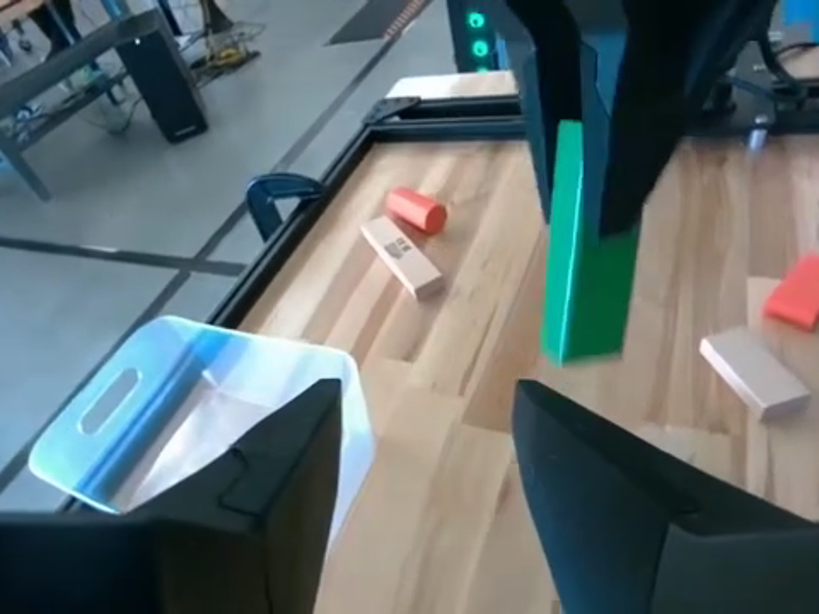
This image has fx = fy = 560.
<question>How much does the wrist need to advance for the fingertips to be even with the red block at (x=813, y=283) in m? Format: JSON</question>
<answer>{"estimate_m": 0.269}</answer>
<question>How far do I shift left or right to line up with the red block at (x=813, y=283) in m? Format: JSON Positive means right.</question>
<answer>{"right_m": 0.286}</answer>
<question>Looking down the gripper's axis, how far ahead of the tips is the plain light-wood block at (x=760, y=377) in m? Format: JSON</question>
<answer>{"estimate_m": 0.211}</answer>
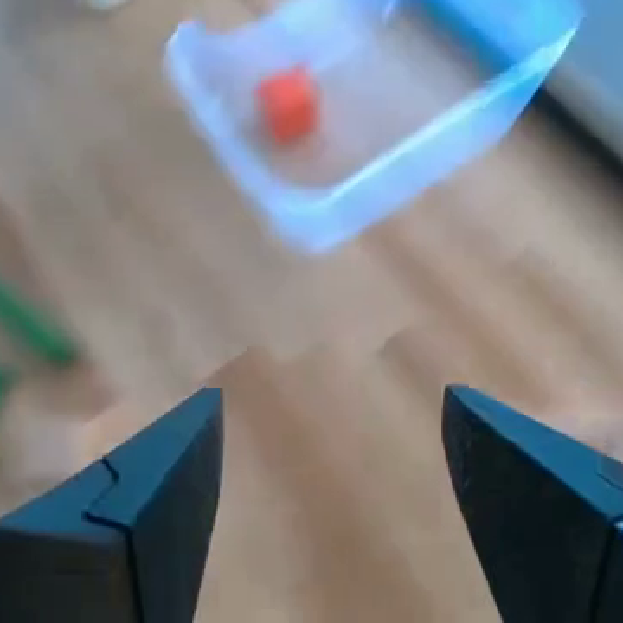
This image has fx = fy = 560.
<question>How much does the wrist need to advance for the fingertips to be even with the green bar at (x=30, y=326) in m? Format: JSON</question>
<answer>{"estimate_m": 0.212}</answer>
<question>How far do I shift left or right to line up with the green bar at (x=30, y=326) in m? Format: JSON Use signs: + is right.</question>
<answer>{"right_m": -0.163}</answer>
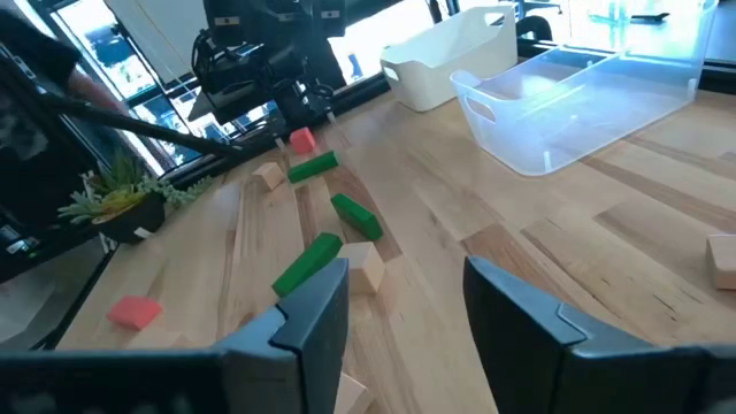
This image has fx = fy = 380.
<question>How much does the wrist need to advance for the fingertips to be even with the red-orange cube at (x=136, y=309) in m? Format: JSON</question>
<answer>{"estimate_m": 0.241}</answer>
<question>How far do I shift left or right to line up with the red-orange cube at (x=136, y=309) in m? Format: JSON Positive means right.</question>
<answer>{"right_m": -0.271}</answer>
